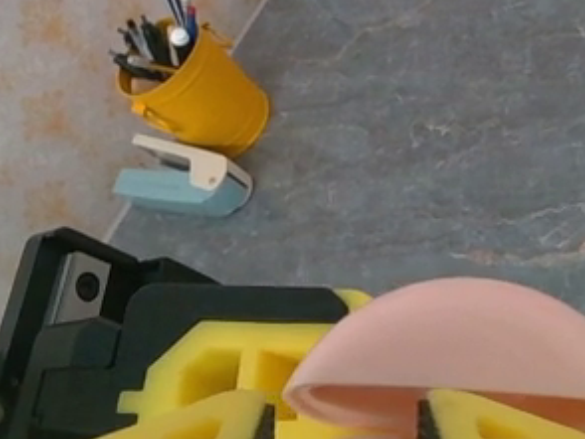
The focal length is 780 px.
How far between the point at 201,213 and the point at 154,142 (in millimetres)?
91

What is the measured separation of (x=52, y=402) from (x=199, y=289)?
32 millimetres

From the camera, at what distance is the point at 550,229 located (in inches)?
21.23

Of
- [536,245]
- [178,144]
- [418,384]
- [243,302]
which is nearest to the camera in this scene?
[418,384]

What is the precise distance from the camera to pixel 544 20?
629 mm

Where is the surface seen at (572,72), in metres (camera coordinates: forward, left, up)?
(0.589, -0.219, 0.115)

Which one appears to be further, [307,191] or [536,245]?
[307,191]

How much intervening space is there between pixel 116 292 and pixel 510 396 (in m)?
0.098

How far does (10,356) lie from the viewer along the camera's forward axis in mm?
154

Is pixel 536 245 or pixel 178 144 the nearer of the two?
pixel 536 245

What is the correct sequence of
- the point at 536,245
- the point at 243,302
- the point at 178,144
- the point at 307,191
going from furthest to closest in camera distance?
1. the point at 178,144
2. the point at 307,191
3. the point at 536,245
4. the point at 243,302

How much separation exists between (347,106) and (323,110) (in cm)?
2.5

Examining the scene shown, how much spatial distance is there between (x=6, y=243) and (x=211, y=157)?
0.813 ft

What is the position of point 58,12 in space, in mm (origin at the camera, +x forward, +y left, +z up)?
(768, 231, 206)

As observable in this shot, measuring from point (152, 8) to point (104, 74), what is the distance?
0.091 m

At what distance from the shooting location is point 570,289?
1.678 ft

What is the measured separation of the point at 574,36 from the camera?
0.604 m

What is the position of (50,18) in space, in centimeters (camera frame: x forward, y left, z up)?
(76.5, 23.8, 19.9)

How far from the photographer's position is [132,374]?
13.3 centimetres

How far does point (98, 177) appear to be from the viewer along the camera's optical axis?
0.855 m

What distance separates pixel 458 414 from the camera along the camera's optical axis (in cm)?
8.4

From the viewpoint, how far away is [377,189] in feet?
2.096

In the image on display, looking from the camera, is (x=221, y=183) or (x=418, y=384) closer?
(x=418, y=384)
